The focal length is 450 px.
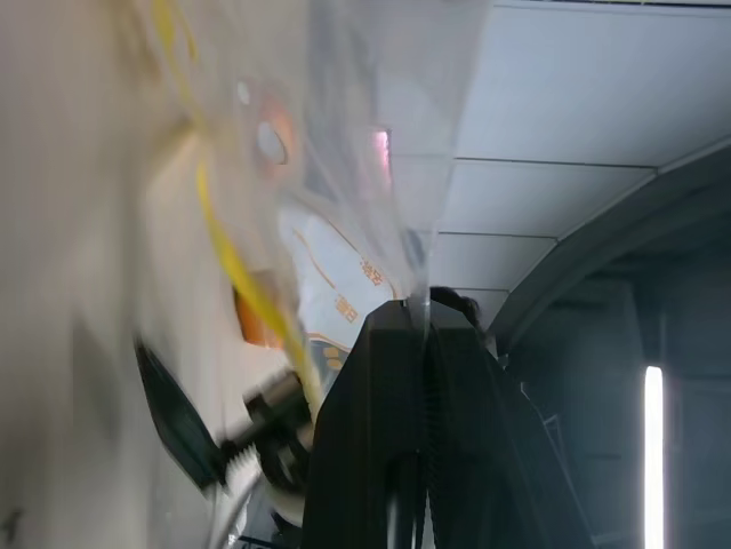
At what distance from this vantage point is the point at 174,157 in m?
0.203

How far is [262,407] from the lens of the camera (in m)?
0.203

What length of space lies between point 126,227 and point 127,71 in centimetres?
5.8

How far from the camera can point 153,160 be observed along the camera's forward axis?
0.615 ft

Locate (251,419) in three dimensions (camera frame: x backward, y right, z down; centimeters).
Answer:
(-20.3, -5.2, 6.3)

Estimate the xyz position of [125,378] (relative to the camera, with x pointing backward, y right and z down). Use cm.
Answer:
(-16.8, -9.1, 3.7)

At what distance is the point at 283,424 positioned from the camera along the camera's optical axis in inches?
7.76

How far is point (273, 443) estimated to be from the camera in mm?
197

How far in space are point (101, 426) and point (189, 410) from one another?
0.099 ft

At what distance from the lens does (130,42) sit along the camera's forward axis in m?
0.167

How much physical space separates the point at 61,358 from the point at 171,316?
3.13 inches

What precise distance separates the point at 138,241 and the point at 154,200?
0.023m

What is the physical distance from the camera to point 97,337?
151 mm

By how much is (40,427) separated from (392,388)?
4.45 inches

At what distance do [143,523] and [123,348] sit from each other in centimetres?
7.6

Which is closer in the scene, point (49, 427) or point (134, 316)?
point (49, 427)

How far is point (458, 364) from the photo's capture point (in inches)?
2.74

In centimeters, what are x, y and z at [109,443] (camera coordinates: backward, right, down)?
(-15.8, -9.1, 5.8)

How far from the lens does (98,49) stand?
14.9 cm
